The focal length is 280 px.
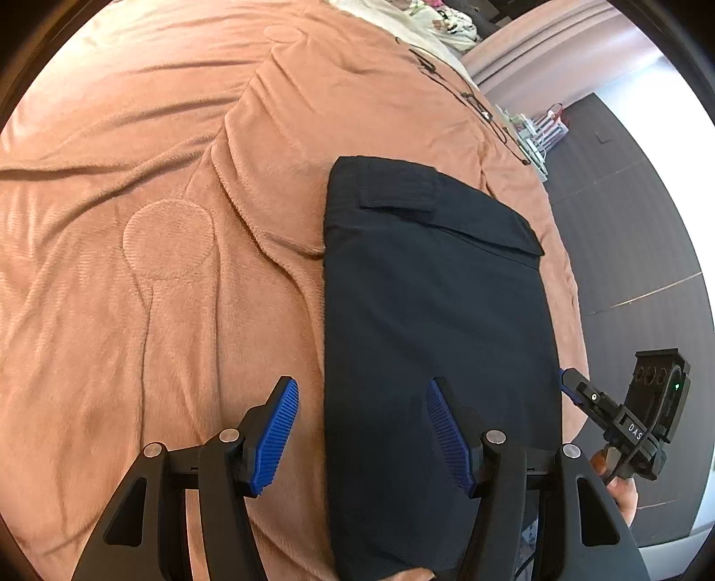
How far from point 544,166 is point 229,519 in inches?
76.39

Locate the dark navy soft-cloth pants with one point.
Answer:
(437, 322)

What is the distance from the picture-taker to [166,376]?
0.337 ft

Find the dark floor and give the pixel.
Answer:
[625,215]

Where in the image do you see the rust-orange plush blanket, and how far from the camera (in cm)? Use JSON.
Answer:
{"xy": [156, 267], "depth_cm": 11.2}

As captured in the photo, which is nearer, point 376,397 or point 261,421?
point 261,421

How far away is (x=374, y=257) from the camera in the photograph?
0.159 meters

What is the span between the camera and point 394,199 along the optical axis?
17.0 cm

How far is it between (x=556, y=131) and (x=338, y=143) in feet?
5.964

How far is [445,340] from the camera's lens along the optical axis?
0.164 metres

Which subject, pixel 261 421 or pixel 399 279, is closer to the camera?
pixel 261 421

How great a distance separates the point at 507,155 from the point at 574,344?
1.493 ft

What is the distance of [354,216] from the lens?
16.4 cm

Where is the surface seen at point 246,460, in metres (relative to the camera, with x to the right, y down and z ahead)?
(-0.029, 0.039, 0.059)

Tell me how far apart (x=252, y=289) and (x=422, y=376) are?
0.346ft

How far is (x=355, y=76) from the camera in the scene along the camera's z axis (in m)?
0.247

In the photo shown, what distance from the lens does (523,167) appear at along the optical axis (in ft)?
1.730

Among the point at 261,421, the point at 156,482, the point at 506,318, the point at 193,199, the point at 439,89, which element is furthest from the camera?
the point at 439,89

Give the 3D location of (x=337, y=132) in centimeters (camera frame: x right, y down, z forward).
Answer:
(-1.8, -15.3, 20.3)

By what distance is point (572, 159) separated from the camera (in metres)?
1.110
